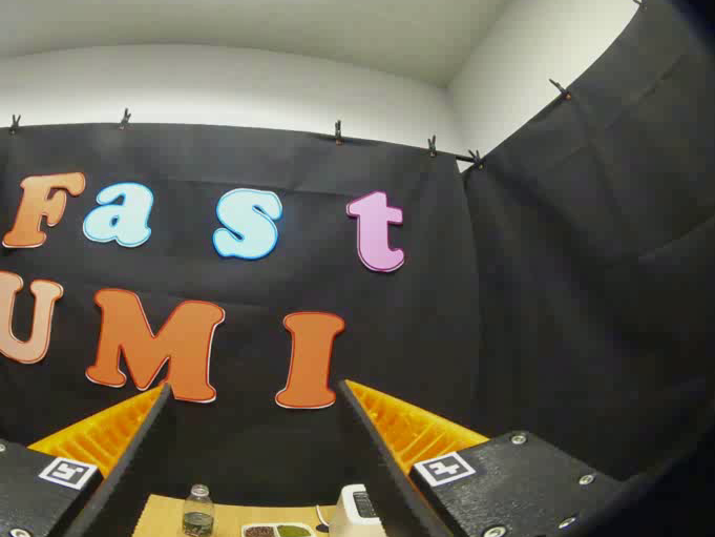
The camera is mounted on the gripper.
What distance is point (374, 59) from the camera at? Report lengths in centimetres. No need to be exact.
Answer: 265 centimetres
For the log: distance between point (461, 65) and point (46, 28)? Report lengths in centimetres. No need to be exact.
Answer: 391 centimetres
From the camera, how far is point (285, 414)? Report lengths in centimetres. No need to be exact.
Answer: 76 centimetres
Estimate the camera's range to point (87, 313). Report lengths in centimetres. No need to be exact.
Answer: 64 centimetres
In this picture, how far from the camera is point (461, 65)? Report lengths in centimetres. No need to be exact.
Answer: 264 centimetres
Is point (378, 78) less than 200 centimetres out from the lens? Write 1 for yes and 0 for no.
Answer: 0
